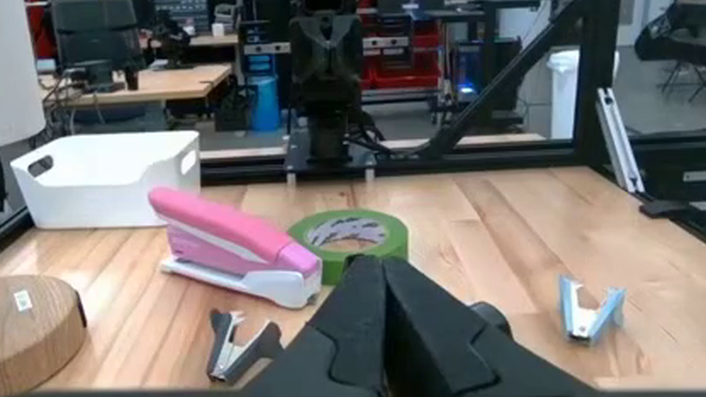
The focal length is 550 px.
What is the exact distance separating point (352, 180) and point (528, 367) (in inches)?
27.40

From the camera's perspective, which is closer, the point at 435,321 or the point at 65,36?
the point at 435,321

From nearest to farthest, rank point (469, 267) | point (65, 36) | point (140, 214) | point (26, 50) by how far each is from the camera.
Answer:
point (26, 50) → point (469, 267) → point (140, 214) → point (65, 36)

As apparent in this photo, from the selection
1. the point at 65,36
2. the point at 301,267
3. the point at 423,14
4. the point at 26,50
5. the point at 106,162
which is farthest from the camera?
the point at 423,14

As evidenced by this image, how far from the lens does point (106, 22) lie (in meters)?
3.42

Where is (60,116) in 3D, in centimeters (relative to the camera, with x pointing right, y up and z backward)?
(-111.4, 31.2, -203.4)

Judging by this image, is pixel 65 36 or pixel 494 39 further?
pixel 494 39

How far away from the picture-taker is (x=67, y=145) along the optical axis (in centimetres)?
69.7

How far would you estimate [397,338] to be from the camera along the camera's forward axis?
8.6 centimetres

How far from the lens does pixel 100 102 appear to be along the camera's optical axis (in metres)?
1.90

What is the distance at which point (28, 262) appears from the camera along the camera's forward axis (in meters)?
0.56

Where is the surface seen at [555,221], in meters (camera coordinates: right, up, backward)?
(0.221, -0.025, -0.609)

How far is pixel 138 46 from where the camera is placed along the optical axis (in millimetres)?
3448

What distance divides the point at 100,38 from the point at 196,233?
3.42 m

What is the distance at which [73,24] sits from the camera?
3.37 metres

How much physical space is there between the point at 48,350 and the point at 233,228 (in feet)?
0.54

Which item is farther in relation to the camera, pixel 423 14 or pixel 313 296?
pixel 423 14

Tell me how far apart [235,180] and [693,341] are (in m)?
0.56

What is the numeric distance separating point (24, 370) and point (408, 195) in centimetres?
46.1

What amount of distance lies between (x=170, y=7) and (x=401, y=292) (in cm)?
538.4

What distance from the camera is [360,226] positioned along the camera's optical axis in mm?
546

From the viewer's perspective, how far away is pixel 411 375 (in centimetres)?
8.0

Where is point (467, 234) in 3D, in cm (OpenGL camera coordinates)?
(11.9, -3.8, -58.3)
